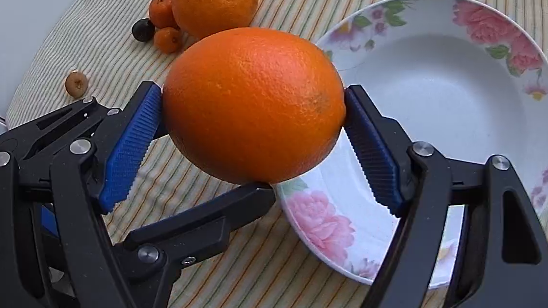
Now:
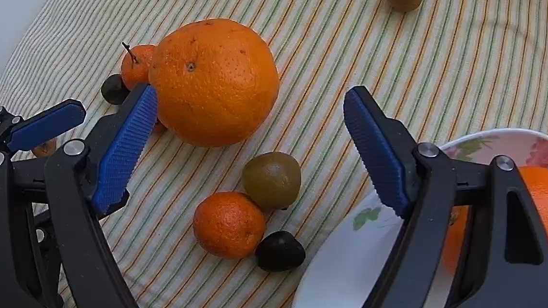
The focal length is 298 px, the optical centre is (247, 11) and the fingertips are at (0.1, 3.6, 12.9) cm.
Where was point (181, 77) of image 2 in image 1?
out of view
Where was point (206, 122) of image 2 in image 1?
[210, 7]
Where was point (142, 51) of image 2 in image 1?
out of view
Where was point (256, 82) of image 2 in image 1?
out of view
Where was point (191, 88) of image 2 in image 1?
out of view
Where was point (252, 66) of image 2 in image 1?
out of view
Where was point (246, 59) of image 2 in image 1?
out of view
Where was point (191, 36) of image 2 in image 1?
out of view
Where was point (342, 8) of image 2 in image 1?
out of view
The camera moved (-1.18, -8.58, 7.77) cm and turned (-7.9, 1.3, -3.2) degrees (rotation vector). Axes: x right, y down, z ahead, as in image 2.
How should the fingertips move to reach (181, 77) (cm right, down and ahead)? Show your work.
Match in image 1: out of view, so can't triangulate
Depth ~ 13.9 cm
Right of the camera ~ -3.2 cm
Down from the camera ~ 3.2 cm
Offset = (right, down, depth) - fingertips = (-3.2, 3.2, 13.9) - (0.1, 3.6, 12.9) = (-3.3, -0.4, 1.0) cm
Between the fingers? maybe
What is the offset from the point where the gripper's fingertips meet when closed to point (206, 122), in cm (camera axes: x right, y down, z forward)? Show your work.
Match in image 1: (210, 7)
Lens distortion: small
Without the rotation = (210, 7) rotated by (7.9, -1.3, 3.2) degrees = (204, -37)
Disparity in y = -37 - 122 = -159 px
Pixels from centre = -37 - 11 = -48 px
Depth = (focal length * move down - pixels from centre * move ahead) / disparity = (298 * (-8.58) - (-48) * 7.77) / (-159) = (-2556.84 - (-372.96)) / (-159) = -2183.88 / (-159) = 13.7 cm
Right of the camera ~ -2.0 cm
Down from the camera ~ 5.4 cm
Offset = (right, down, depth) - fingertips = (-2.0, 5.4, 13.7) - (0.1, 3.6, 12.9) = (-2.1, 1.8, 0.8) cm
Between the fingers? no
